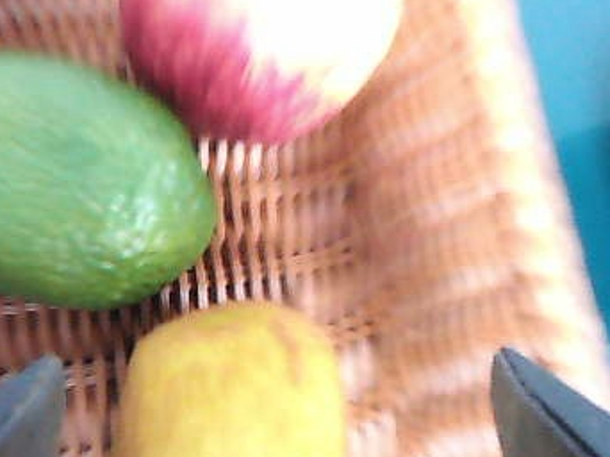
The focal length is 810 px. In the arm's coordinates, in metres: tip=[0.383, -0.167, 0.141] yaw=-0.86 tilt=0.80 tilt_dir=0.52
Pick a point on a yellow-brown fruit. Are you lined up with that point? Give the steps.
Yellow-brown fruit: pixel (227, 450)
Spot straight below the gripper: (238, 424)
Offset right in the picture ≈ -0.002 m
Offset up in the picture ≈ -0.005 m
Picture right, in the arm's axes = (cos(yaw), sin(yaw)) = (cos(-0.86), sin(-0.86)) = (0.652, -0.758)
Picture up, in the arm's axes = (-sin(yaw), cos(yaw)) = (0.758, 0.652)
Move = offset right × picture right + offset up × picture up = -0.002 × (0.652, -0.758) + (-0.005) × (0.758, 0.652) = (-0.005, -0.002) m
Goal = tip + move = (0.383, -0.167) + (-0.005, -0.002) = (0.378, -0.169) m
Distance to move = √((-0.005)² + (-0.002)²) = 0.005 m
Lined up (within 0.02 m)? 0.005 < 0.02, so yes
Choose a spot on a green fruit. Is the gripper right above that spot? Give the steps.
Green fruit: pixel (38, 182)
Spot straight below the gripper: (238, 424)
Offset right in the picture ≈ -0.046 m
Offset up in the picture ≈ 0.050 m
Picture right, in the arm's axes = (cos(yaw), sin(yaw)) = (cos(-0.86), sin(-0.86)) = (0.652, -0.758)
Picture up, in the arm's axes = (-sin(yaw), cos(yaw)) = (0.758, 0.652)
Move = offset right × picture right + offset up × picture up = -0.046 × (0.652, -0.758) + 0.050 × (0.758, 0.652) = (0.008, 0.067) m
Goal = tip + move = (0.383, -0.167) + (0.008, 0.067) = (0.391, -0.100) m
Distance to move = √(0.008² + 0.067²) = 0.067 m
Lined up (within 0.02 m)? 0.067 ≥ 0.02, so no
